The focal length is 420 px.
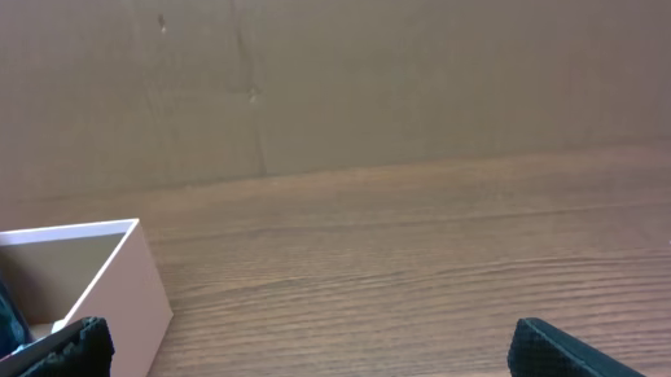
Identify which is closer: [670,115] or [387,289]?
[387,289]

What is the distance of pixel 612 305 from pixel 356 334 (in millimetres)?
203

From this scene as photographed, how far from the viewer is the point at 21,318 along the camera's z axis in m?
0.325

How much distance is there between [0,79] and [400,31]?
55.8cm

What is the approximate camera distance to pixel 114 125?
0.590 metres

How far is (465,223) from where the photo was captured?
0.469 meters

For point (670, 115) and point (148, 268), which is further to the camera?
point (670, 115)

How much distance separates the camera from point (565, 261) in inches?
15.72

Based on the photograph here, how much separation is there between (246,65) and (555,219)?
0.414 metres

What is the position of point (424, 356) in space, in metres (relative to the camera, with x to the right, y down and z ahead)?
(0.065, 0.124, 0.314)

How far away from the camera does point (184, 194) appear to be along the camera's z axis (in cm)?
60.1

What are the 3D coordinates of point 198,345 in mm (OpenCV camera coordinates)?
(-114, 130, 340)

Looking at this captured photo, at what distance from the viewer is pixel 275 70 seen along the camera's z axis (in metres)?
0.561

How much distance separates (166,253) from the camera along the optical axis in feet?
1.540

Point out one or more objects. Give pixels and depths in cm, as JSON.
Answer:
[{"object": "brown cardboard wall", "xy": [412, 61], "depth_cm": 56.1}]

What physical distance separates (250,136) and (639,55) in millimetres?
523

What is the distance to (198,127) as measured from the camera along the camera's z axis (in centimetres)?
59.5

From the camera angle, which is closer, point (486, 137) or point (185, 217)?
point (185, 217)
